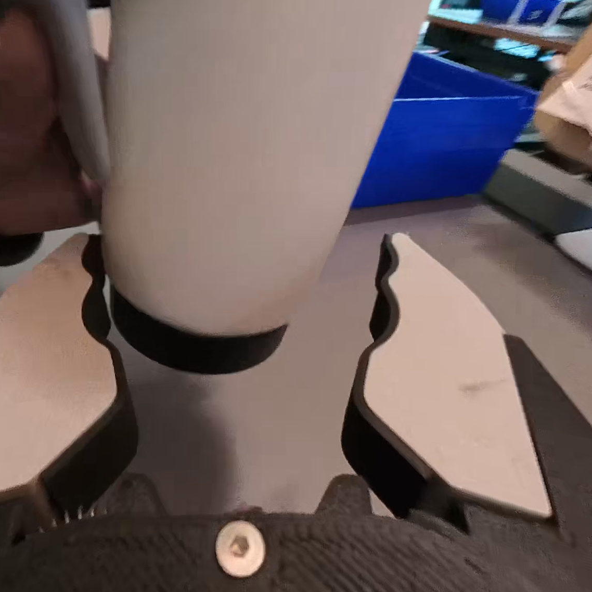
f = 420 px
[request] Between the surface at (x=480, y=86) and the black cap at (x=200, y=346), which is further from where the shot was taken?
A) the surface at (x=480, y=86)
B) the black cap at (x=200, y=346)
[reply] A
[request] From where the camera stands, is the blue bin at (x=443, y=135) or the surface at (x=314, y=240) closer?
A) the surface at (x=314, y=240)
B) the blue bin at (x=443, y=135)
[reply] A
[request] What's the range from the camera to the bottle at (x=254, y=81)?
A) 50 mm
B) 73 mm
[reply] B
